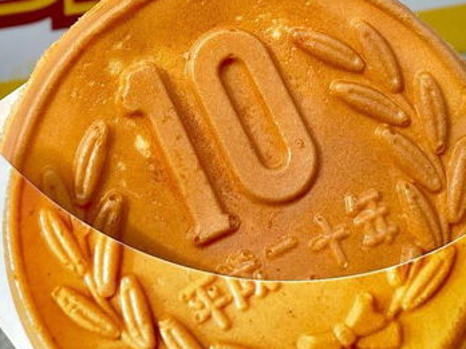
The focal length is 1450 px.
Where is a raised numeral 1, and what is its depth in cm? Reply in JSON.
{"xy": [177, 151], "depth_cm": 29.4}
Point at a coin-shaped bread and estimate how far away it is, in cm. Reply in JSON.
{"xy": [251, 207], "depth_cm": 29.9}
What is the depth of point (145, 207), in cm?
29.4
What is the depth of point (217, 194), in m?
0.297
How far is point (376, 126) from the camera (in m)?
0.304
